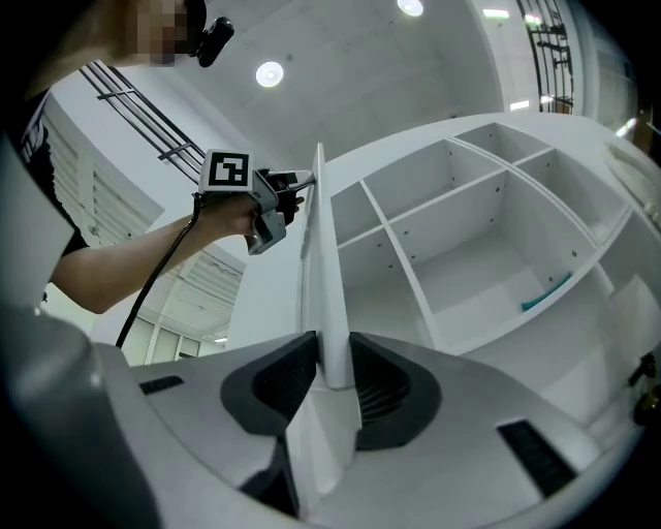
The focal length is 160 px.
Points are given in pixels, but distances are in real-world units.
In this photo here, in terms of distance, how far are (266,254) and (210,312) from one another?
3177 mm

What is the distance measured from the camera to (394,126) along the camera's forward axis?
10.972ft

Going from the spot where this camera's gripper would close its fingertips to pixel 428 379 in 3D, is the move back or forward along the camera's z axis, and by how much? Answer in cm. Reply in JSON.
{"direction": "back", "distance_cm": 5.7}

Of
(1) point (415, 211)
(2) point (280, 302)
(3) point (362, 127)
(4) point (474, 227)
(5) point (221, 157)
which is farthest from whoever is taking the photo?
(3) point (362, 127)

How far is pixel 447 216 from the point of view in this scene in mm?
369

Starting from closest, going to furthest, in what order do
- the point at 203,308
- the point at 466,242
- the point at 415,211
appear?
the point at 415,211 → the point at 466,242 → the point at 203,308

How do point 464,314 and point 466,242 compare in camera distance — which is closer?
point 464,314

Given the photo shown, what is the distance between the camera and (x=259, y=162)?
3.14m

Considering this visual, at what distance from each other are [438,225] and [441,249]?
128mm

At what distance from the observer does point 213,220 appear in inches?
7.82

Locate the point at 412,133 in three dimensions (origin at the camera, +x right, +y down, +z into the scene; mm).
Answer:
(763, -1214, 1158)

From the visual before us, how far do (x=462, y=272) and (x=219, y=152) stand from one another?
26.01 inches

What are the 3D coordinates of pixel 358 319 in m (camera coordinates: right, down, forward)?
(0.095, 0.216, 0.545)

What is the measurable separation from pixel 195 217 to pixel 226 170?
0.08m

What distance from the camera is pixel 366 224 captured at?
75.6 cm

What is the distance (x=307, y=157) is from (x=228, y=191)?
498.4 centimetres

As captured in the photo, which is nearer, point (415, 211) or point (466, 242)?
point (415, 211)

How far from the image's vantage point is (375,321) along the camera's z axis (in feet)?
1.67

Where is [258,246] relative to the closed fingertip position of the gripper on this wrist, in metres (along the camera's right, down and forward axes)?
(-0.113, -0.076, 0.132)

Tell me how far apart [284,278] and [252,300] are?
0.38 meters

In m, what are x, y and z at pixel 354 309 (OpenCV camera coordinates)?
(0.084, 0.187, 0.577)

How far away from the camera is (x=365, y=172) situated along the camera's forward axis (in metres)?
1.19

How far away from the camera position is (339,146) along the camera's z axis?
12.799 ft

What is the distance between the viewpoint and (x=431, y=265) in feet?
1.64

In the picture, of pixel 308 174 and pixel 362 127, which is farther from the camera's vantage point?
pixel 362 127

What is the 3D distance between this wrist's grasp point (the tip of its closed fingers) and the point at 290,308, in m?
0.78

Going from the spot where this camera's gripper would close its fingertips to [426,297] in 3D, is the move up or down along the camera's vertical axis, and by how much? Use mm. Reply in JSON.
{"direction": "down", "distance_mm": 66}
